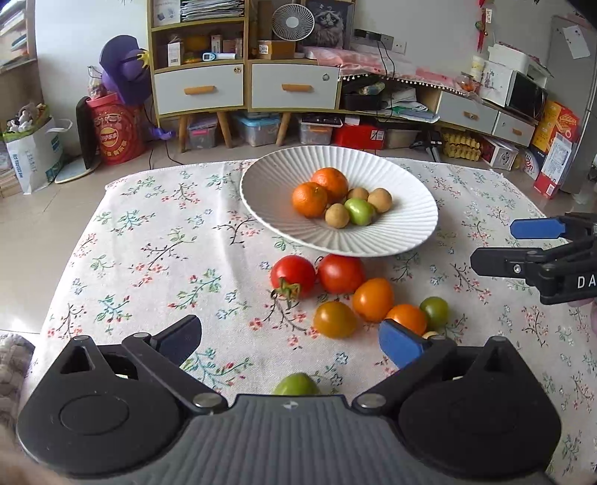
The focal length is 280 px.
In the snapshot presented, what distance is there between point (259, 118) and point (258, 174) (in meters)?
0.96

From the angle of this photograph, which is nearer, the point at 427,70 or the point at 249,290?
the point at 249,290

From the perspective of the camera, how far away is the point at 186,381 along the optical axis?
0.07 meters

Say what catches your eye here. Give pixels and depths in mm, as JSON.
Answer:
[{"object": "yellow-orange tomato", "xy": [335, 319], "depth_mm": 194}, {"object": "green fruit", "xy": [359, 211], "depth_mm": 275}, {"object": "flowered tablecloth", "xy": [157, 261], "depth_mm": 249}, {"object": "orange tomato", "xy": [373, 299], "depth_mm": 204}, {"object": "small dark green tomato", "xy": [434, 312], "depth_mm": 200}, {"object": "ribbed white bowl", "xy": [403, 239], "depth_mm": 234}]

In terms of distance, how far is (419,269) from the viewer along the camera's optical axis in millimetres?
254

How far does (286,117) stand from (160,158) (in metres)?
0.58

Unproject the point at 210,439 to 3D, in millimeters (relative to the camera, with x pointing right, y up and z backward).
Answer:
(-16, -37, -46)

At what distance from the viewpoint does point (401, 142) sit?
4.129ft

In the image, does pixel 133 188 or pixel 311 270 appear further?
pixel 133 188

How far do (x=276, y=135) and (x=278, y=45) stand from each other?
1.384 feet

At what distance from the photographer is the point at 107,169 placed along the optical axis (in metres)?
1.03

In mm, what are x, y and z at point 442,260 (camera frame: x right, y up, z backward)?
(164, -6, -267)

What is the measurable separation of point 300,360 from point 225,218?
6.68 inches

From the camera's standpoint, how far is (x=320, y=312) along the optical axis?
198 mm

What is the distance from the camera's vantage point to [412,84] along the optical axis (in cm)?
108.9

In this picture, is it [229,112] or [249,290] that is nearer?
[249,290]

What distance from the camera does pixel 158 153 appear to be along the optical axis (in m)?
1.10

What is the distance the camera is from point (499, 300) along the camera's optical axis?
0.23 metres
